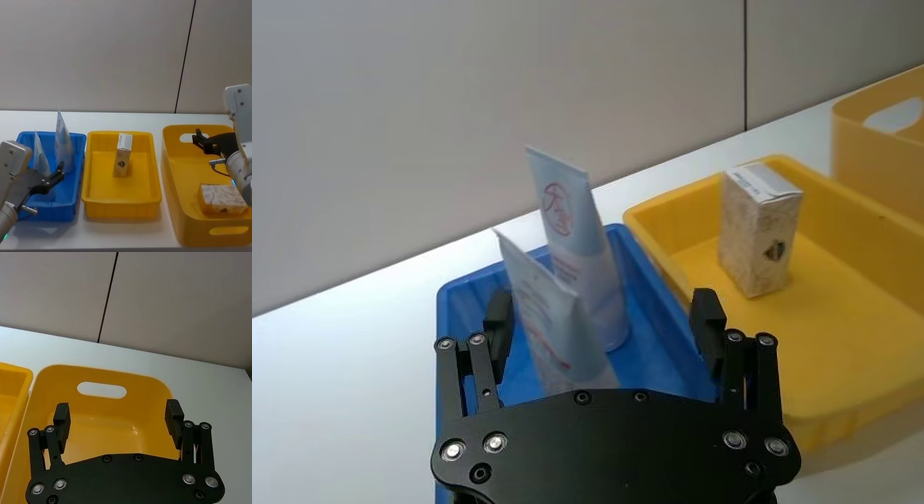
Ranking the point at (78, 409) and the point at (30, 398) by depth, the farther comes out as the point at (78, 409).
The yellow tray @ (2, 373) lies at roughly 13.7 in from the camera.
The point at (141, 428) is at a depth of 16.6 in.
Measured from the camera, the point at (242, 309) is 20.8 in away.
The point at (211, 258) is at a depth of 17.3 in.
